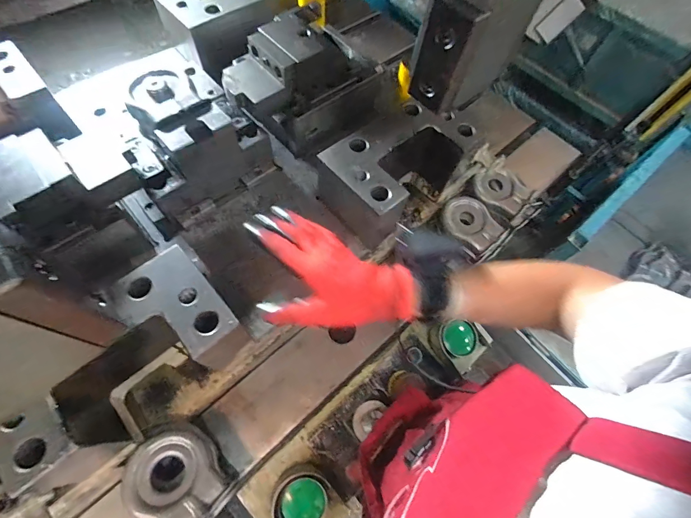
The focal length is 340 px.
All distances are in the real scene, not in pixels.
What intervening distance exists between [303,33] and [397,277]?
17.29 inches

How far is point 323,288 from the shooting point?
1.070 ft

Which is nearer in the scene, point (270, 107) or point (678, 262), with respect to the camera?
point (270, 107)

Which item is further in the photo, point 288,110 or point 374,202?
point 288,110

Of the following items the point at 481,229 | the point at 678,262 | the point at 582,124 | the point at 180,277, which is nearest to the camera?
the point at 180,277

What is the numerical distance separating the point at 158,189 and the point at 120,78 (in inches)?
10.27

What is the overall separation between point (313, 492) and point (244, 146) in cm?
55.4

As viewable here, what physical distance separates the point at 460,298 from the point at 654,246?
122.0cm

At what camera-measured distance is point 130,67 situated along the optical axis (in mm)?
597

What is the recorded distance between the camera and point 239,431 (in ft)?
1.728

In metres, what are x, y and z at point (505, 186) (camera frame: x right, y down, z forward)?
(0.333, -0.150, 0.707)

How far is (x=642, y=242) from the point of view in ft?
3.859

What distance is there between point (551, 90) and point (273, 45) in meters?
1.273

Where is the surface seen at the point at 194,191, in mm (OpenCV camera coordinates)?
(-237, -106, 536)

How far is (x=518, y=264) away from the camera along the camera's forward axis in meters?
0.361

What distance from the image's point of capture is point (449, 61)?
312 millimetres

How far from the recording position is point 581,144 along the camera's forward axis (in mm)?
1482

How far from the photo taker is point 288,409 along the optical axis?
1.808ft

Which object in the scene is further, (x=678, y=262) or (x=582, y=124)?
(x=582, y=124)

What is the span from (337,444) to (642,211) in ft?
4.053

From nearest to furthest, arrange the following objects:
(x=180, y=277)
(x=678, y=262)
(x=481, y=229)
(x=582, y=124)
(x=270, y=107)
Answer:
(x=180, y=277) < (x=270, y=107) < (x=481, y=229) < (x=678, y=262) < (x=582, y=124)

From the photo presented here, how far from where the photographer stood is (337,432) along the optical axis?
54.9 cm

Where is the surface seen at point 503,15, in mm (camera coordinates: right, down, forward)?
(604, -934, 1305)
